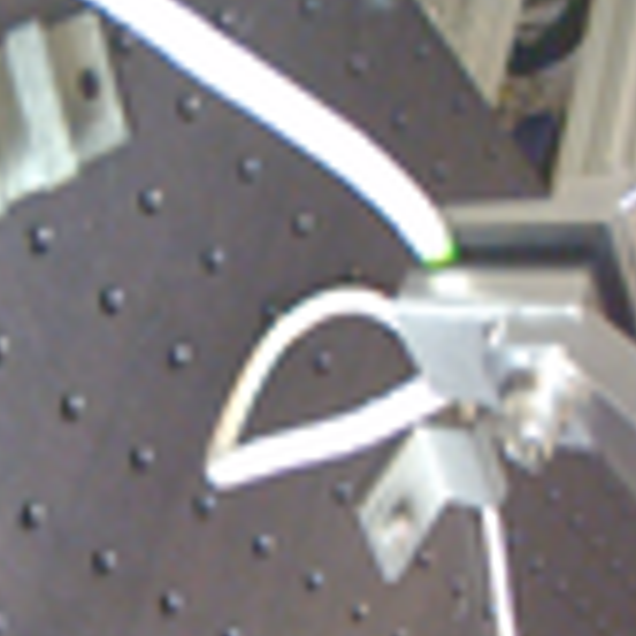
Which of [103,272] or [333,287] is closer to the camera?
[103,272]

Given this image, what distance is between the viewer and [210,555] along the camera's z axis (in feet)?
0.79

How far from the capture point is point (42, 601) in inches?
8.05

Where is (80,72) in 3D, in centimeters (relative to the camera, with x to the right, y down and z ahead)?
(-6.4, -5.0, 20.7)

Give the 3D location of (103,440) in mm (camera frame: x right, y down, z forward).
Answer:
(-59, 26, 216)

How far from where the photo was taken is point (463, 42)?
55.4 centimetres

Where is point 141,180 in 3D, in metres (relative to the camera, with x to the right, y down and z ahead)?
(-0.050, -0.029, 0.222)

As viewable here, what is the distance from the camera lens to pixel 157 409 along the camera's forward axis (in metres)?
0.23

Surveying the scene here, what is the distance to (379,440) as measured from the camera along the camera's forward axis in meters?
0.29

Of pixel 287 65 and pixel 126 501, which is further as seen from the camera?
pixel 287 65

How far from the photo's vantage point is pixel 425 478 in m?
0.29

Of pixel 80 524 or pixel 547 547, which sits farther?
pixel 547 547

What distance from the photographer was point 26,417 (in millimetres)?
201

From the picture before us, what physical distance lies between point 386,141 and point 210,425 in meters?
0.10

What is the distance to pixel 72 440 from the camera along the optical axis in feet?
0.69

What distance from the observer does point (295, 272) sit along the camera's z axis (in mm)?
259

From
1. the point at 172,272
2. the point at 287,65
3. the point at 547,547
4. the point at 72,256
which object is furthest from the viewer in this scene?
the point at 547,547

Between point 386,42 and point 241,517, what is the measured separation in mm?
137

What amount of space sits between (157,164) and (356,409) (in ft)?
0.32

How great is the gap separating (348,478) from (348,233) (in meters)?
0.06

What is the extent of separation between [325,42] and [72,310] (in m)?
0.11

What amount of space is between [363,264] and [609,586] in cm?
22.2

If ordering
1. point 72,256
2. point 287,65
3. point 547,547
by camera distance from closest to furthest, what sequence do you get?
point 72,256
point 287,65
point 547,547
